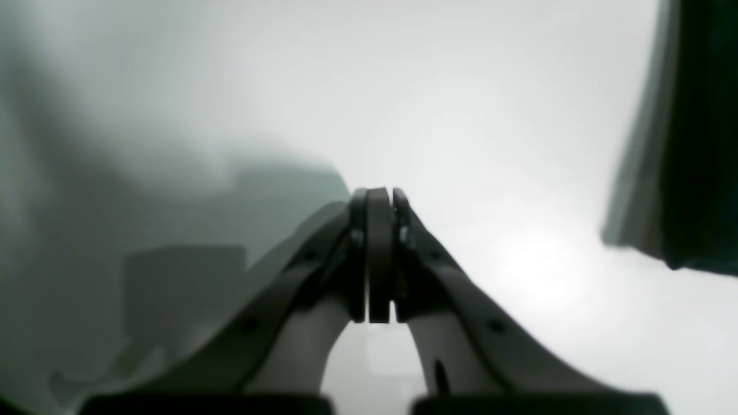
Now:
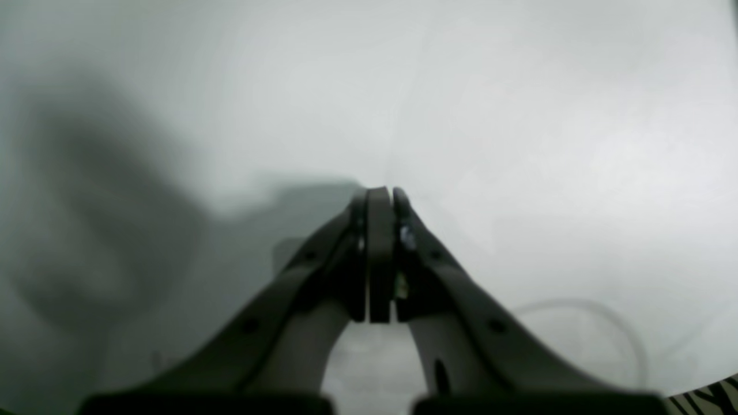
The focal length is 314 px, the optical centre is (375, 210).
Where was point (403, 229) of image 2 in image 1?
on the gripper
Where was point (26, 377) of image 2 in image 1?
out of view
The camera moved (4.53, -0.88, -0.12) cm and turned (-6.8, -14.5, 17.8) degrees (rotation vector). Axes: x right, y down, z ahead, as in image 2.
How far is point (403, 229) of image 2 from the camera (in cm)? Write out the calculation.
Match in image 1: it moves with the camera, so can't triangulate
Depth by eye ≈ 9.2 cm
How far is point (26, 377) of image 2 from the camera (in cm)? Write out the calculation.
Match in image 1: out of view, so can't triangulate
Depth by eye ≈ 19.0 cm
